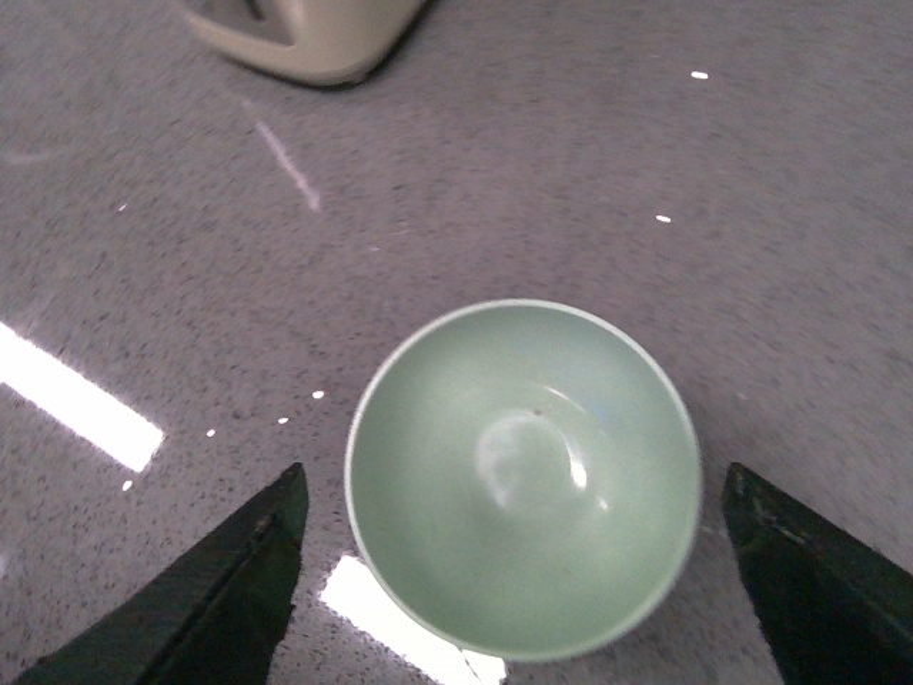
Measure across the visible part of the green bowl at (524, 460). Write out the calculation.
Physical span ≈ 12.4 cm
Edge pixels: (482, 651), (564, 305)
Apparent span = √((564 - 482)² + (651 - 305)²) = 356 px
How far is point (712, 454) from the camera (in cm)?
26.8
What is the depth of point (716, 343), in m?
0.284
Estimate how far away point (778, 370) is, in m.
0.276
